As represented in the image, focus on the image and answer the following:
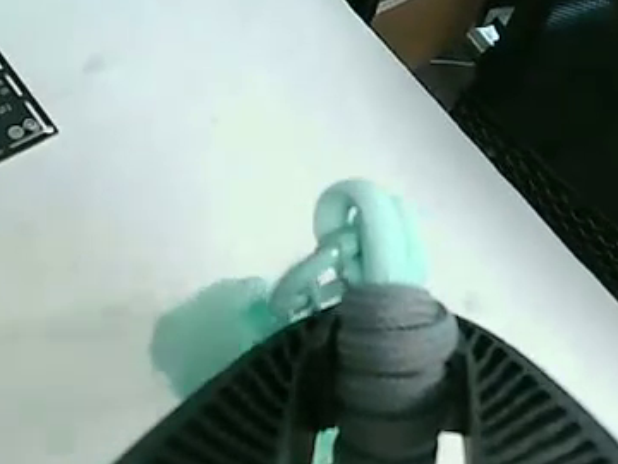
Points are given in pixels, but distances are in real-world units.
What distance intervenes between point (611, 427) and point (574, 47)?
317mm

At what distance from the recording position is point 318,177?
51.2cm

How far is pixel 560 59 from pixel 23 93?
0.426 meters

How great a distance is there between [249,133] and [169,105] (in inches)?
2.06

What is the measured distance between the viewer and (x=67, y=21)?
0.516 meters

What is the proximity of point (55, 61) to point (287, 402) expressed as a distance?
1.424 ft

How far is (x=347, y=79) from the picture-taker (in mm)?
565

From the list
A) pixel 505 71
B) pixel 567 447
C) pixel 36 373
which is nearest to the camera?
pixel 567 447

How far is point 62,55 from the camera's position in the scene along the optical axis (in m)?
0.501

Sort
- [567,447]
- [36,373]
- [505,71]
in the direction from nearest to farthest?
1. [567,447]
2. [36,373]
3. [505,71]

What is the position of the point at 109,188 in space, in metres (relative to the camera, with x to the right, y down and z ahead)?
(-0.113, -0.025, 0.463)

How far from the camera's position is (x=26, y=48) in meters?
0.496

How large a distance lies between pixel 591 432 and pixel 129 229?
0.379m

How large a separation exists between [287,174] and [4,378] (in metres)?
0.202

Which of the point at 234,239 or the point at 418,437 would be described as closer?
the point at 418,437

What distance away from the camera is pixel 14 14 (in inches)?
19.96

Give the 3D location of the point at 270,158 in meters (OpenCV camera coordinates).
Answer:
(-0.025, -0.047, 0.509)

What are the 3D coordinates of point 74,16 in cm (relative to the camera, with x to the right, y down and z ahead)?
(-14.9, -13.9, 52.0)

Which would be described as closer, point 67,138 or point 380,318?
point 380,318

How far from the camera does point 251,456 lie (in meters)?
0.099

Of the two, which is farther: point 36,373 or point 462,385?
point 36,373

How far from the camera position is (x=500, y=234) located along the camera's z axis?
21.14 inches

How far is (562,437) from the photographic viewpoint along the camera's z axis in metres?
0.099
